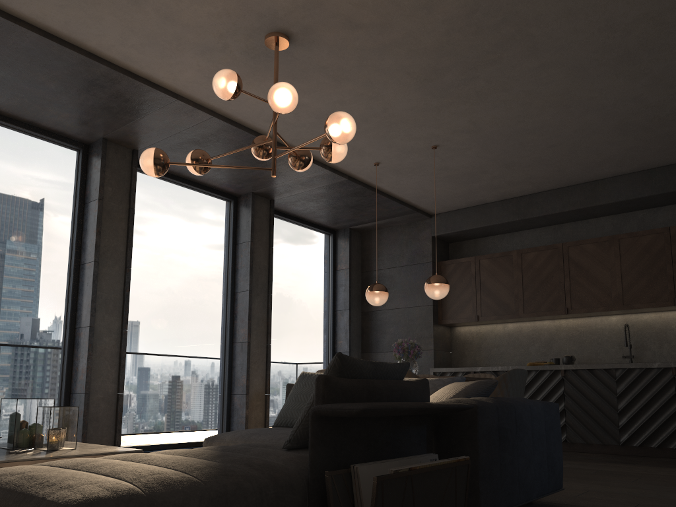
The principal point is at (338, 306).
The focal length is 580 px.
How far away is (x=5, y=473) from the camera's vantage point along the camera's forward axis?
6.17 ft

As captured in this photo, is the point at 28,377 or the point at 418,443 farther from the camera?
the point at 28,377

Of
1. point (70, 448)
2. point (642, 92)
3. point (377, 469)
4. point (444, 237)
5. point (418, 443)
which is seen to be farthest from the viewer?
point (444, 237)

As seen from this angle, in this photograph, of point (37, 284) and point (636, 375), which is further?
point (636, 375)

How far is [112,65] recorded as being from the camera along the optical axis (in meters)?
4.36

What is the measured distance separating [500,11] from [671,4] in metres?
1.06

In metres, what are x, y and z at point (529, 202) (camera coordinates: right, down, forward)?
(2.35, -1.27, 7.14)

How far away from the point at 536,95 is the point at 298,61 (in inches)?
78.0

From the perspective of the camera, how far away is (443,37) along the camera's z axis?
13.2 feet

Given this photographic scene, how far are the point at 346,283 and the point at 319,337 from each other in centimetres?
88

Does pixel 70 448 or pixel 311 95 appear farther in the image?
pixel 311 95

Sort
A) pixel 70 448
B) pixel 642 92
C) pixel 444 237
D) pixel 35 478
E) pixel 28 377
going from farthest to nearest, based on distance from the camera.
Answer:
pixel 444 237 → pixel 28 377 → pixel 642 92 → pixel 70 448 → pixel 35 478

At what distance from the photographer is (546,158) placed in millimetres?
6080

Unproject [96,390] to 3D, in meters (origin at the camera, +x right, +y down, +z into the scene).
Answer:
(-2.19, 0.76, 5.29)

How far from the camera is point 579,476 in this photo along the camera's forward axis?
4.49m

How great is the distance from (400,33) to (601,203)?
3.73 metres

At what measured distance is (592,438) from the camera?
6.30m

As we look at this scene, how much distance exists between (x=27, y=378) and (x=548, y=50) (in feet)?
16.3

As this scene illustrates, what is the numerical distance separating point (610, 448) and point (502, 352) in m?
1.86

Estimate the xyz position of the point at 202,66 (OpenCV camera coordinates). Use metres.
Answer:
(-1.02, -1.82, 4.40)

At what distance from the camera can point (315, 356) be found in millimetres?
8098

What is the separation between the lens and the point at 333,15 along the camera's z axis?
3801 mm

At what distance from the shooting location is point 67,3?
3.70 meters
